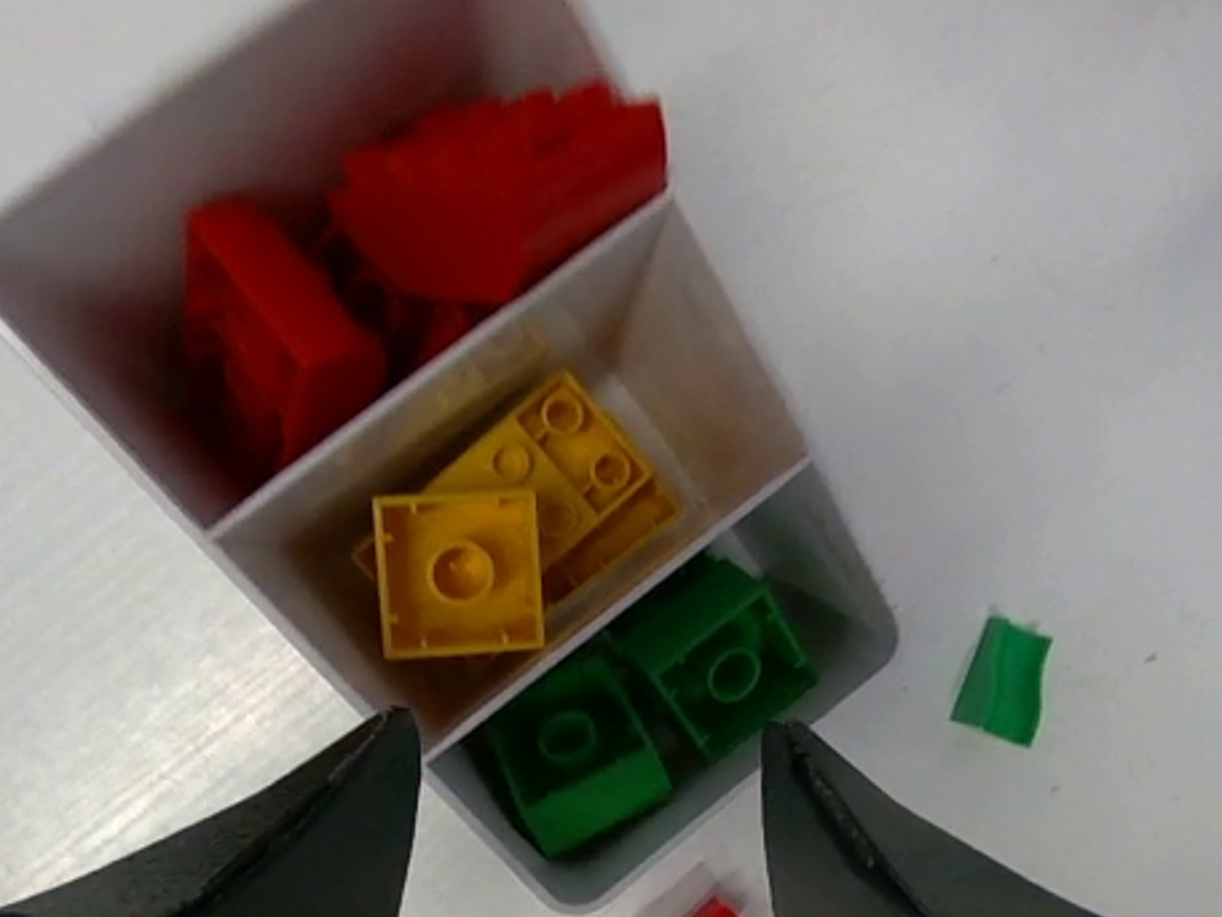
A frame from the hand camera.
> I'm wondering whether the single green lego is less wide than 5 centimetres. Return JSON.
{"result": true}
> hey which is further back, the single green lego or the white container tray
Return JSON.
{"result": "single green lego"}
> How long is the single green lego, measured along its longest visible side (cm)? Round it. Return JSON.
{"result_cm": 3}
